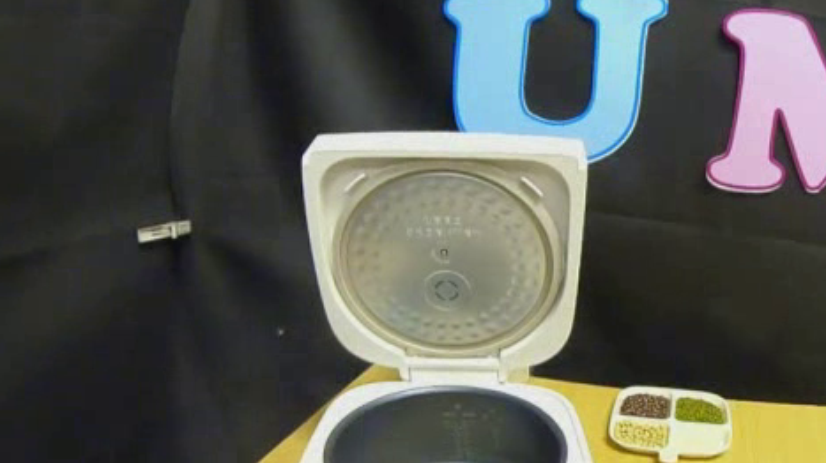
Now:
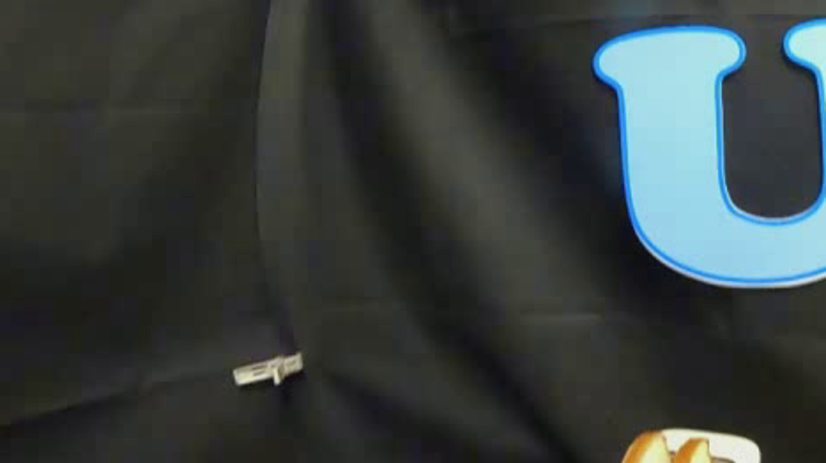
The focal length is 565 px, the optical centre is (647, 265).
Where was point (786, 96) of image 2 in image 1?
[573, 38]
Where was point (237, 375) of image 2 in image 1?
[140, 235]
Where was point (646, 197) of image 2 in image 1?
[467, 102]
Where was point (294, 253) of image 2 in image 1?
[197, 140]
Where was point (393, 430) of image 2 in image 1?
[258, 288]
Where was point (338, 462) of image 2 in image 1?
[211, 319]
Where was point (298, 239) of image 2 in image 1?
[202, 128]
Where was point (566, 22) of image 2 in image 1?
out of view
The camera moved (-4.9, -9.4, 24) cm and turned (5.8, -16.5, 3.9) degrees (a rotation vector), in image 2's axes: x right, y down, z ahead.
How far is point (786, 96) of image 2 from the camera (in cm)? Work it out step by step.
Match in image 1: (573, 38)
Lens distortion: too large to triangulate
Estimated depth ≈ 52.3 cm
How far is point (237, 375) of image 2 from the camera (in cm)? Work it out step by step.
Match in image 1: (140, 235)
Lens distortion: too large to triangulate
Estimated depth ≈ 60.2 cm
